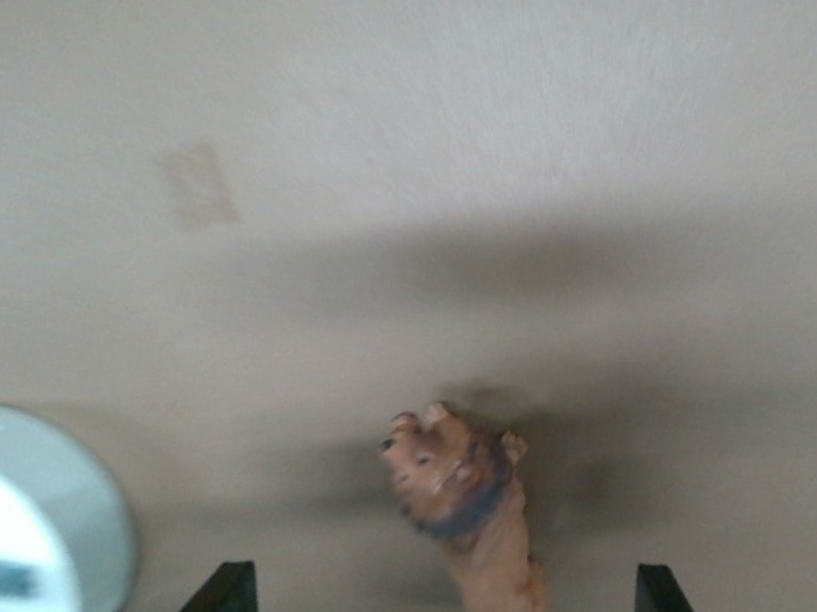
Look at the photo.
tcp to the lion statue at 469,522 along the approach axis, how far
roughly 25 mm
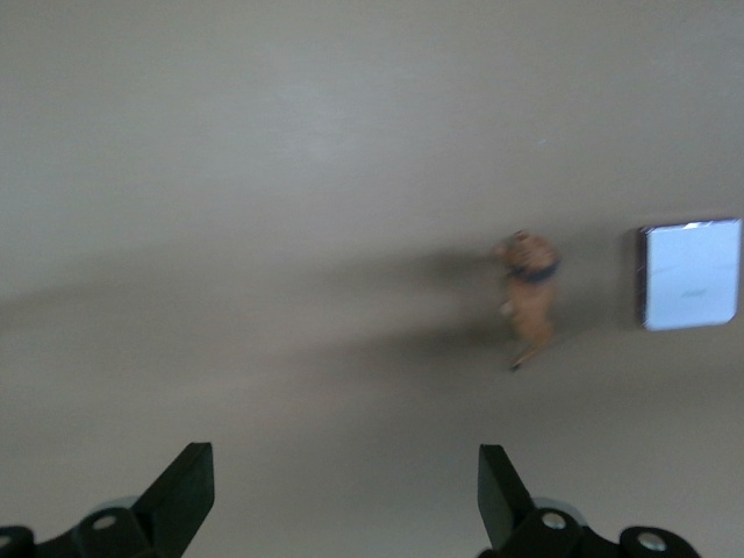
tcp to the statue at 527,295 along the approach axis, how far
roughly 178 mm
